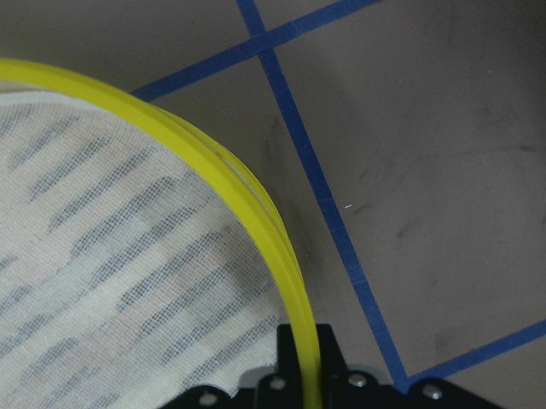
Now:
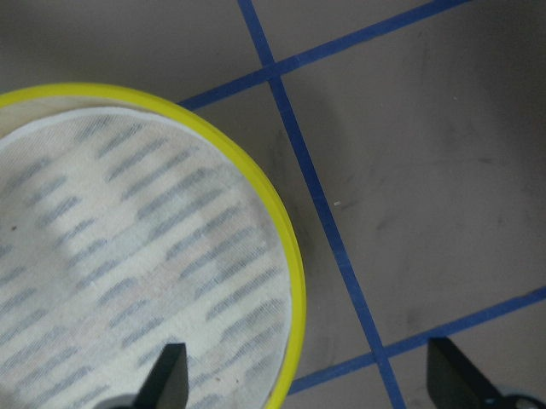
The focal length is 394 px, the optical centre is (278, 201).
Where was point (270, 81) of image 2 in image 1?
[260, 55]
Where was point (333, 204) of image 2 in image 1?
[343, 207]
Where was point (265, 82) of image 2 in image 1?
[255, 56]
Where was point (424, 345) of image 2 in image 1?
[457, 373]
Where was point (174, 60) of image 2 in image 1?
[138, 31]
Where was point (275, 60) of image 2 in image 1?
[267, 29]
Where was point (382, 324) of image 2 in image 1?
[406, 350]
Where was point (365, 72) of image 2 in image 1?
[380, 42]
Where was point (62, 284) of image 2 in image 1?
out of view
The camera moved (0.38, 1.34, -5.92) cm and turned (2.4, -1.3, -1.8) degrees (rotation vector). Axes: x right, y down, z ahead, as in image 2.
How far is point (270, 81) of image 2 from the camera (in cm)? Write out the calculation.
In image 1: (260, 55)
Lens distortion: small
With the camera's turn undone = (260, 55) rotated by (-2.4, 1.3, 1.8) degrees = (273, 73)
Parallax in y = 73 − 81 = -8 px, too small to triangulate
Depth by eye ≈ 30.4 cm
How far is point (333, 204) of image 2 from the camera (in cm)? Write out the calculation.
In image 1: (343, 207)
Lens distortion: small
With the camera's turn undone = (343, 207) rotated by (-2.4, 1.3, 1.8) degrees = (352, 226)
Parallax in y = 226 − 204 = 22 px
Pixels from centre = 226 − 201 = 25 px
Depth = (focal length × move down − pixels from centre × move ahead) / parallax = (394 × 1.34 − 25 × (-5.92)) / 22 = (527.96 − (-148)) / 22 = 675.96 / 22 = 30.7 cm
